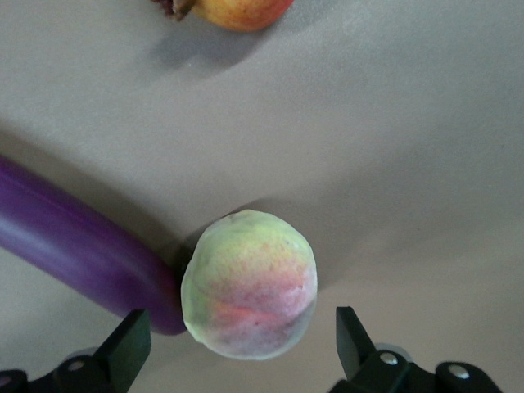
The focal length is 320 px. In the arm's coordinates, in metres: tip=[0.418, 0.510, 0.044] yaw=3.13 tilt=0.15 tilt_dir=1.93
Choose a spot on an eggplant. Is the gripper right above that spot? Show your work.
Eggplant: pixel (74, 246)
Spot straight below the gripper: (243, 313)
Offset right in the image ≈ -0.084 m
Offset up in the image ≈ 0.037 m
Image right, in the arm's axes = (cos(yaw), sin(yaw)) = (cos(3.13), sin(3.13)) = (-1.000, 0.012)
Image up, in the arm's axes = (-sin(yaw), cos(yaw)) = (-0.012, -1.000)
Move = offset right × image right + offset up × image up = -0.084 × (-1.000, 0.012) + 0.037 × (-0.012, -1.000) = (0.084, -0.038) m
Target = tip + move = (0.418, 0.510) + (0.084, -0.038) = (0.502, 0.472) m
Distance to move = √(0.084² + (-0.038)²) = 0.092 m
Lined up (within 0.02 m)? 0.092 ≥ 0.02, so no
